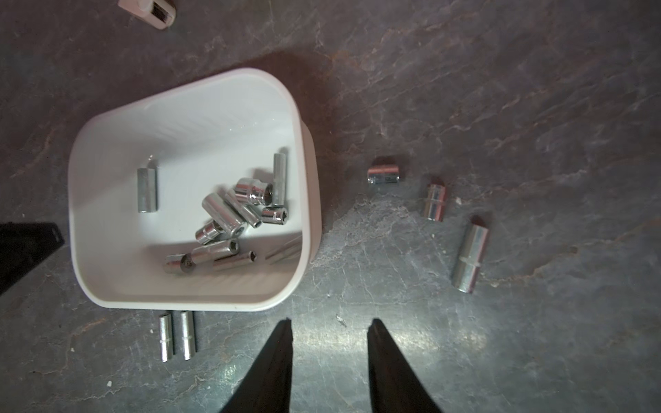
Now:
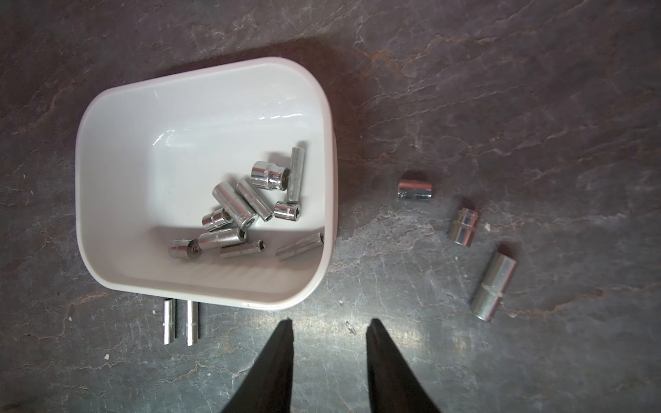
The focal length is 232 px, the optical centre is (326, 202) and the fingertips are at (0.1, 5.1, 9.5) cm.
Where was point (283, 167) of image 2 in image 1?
[266, 182]
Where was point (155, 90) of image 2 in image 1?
[135, 112]
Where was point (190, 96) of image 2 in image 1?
[169, 114]
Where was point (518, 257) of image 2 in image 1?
[491, 226]
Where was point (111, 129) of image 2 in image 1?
[99, 155]
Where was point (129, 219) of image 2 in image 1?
[124, 241]
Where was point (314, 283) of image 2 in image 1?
[298, 276]
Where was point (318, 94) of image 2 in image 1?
[286, 97]
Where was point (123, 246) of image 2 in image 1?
[120, 267]
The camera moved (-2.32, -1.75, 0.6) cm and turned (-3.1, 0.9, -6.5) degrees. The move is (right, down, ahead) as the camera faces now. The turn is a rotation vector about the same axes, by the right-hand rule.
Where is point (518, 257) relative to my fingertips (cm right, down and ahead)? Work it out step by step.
Match in image 1: (491, 226)
Lens distortion: small
With the camera's turn undone = (491, 226) rotated by (3.1, -0.9, 6.5) degrees = (482, 231)
Shift in x = 482 − 518 = -36 px
Pixels from centre = 482 − 326 = 156 px
Depth = (focal length × move right − pixels from centre × move ahead) / shift = (232 × (-2.32) − 156 × 0.6) / (-36) = (-538.24 − 93.6) / (-36) = -631.84 / (-36) = 17.6 cm
Right of the camera ≈ 14.6 cm
Down from the camera ≈ 3.9 cm
From the fingertips = (right, down, depth) − fingertips = (14.6, 3.9, 17.6) − (0.1, 5.1, 9.5) = (14.5, -1.2, 8.1) cm
Between the fingers? no
